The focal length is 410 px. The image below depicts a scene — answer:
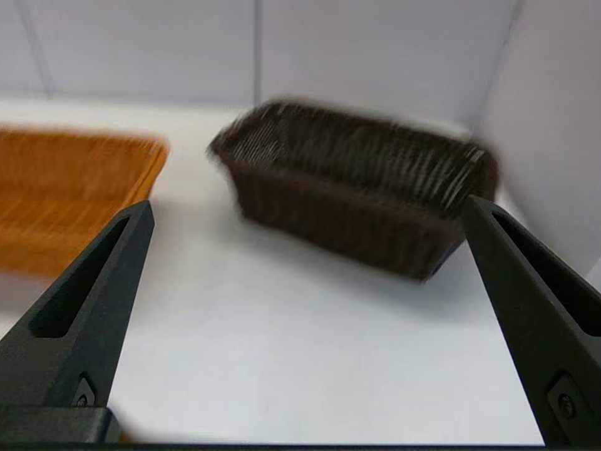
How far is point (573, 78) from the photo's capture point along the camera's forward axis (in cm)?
54.8

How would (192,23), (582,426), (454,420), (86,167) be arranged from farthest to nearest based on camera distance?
(192,23) → (86,167) → (454,420) → (582,426)

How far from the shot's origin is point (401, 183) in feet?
1.866

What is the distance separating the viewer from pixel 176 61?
0.723 meters

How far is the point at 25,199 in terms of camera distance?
0.506 meters

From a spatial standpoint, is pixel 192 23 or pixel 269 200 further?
pixel 192 23

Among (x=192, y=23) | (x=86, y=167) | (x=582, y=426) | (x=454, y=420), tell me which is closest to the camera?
(x=582, y=426)

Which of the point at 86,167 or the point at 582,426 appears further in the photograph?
the point at 86,167

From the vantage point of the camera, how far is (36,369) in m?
0.063

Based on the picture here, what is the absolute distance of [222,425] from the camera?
1.043 ft

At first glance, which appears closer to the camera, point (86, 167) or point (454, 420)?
point (454, 420)

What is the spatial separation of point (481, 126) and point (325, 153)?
33.7 centimetres

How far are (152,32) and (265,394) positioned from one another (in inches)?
25.56

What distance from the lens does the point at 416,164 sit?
56.3cm

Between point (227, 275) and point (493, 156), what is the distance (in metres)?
0.369

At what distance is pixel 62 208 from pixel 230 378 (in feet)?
1.110

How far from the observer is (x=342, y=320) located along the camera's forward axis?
1.401 ft

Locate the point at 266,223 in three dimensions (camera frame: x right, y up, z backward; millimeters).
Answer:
(-44, 2, -511)

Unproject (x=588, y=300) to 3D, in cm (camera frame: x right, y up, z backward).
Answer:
(6.5, -1.7, -9.8)

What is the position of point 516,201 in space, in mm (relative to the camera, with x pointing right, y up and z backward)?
(317, 35, -636)

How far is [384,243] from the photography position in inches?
17.36

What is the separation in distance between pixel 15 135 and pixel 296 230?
1.287 ft

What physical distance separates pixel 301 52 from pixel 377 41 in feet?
0.432
